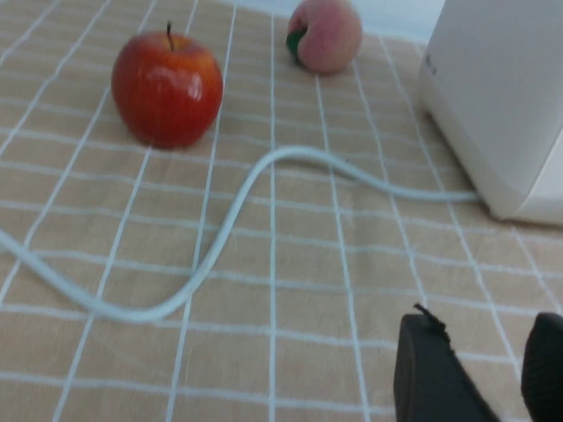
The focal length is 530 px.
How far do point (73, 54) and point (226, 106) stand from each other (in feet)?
0.521

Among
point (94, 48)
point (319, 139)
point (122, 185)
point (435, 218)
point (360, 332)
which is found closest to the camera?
point (360, 332)

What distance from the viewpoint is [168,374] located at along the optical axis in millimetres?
258

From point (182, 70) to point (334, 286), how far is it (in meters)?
0.180

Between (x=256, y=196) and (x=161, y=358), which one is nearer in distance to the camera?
(x=161, y=358)

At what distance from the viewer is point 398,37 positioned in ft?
2.405

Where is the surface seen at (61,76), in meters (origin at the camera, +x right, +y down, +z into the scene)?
(-0.193, -0.118, 0.467)

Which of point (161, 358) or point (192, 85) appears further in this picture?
point (192, 85)

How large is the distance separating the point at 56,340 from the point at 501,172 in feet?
1.032

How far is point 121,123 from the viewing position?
426mm

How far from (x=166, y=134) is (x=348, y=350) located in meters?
0.206

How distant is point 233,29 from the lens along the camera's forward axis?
0.649 metres

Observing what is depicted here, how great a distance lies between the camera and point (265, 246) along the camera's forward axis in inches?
13.54

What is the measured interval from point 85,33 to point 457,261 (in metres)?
0.430

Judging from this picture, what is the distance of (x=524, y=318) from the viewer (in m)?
0.340

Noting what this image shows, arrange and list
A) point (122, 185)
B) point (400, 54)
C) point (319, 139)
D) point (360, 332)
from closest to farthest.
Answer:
point (360, 332)
point (122, 185)
point (319, 139)
point (400, 54)

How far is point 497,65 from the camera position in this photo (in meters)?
0.409

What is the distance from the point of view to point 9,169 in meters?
0.356

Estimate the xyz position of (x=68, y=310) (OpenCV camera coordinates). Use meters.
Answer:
(-0.111, 0.052, 0.275)

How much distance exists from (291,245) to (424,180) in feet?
0.520

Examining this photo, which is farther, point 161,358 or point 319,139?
point 319,139

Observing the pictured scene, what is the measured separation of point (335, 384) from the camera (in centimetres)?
27.3

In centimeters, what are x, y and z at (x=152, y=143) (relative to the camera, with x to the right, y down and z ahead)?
(-10.0, -5.2, 41.1)
